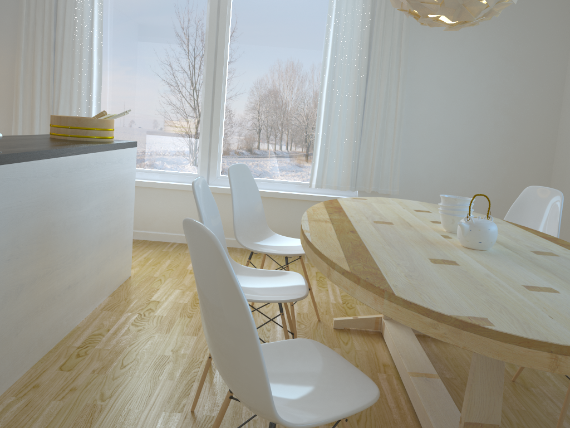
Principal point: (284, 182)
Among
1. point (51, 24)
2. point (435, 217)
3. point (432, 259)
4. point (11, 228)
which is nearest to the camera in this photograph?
point (432, 259)

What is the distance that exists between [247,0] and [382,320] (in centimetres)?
298

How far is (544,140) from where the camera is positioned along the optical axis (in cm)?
435

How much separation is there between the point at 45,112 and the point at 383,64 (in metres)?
2.97

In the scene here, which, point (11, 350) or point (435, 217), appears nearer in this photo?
point (11, 350)

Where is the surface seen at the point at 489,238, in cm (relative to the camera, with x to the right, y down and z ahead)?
(77, 21, 185)

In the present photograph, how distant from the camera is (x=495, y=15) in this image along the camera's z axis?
1998mm

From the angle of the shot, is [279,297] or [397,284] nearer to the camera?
[397,284]

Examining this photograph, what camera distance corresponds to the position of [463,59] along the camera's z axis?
4283mm

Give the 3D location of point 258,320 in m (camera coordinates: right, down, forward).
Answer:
(-0.15, 0.80, 2.87)

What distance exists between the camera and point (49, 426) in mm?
1772

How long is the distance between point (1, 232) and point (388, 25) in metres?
3.41

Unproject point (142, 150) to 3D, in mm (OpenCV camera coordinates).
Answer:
(-1308, -294, 4512)

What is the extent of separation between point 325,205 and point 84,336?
1406 millimetres

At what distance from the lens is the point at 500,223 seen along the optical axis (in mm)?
2534

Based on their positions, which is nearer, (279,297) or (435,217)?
(279,297)

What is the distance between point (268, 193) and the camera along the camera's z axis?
4.39m

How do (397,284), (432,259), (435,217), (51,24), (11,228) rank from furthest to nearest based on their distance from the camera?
(51,24) > (435,217) > (11,228) > (432,259) > (397,284)

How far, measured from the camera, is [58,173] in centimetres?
226

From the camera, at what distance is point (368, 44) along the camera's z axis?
419 cm

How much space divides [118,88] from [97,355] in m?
2.78

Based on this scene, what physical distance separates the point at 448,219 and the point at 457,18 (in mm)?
841

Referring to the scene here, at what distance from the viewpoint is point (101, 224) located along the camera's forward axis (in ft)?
9.34
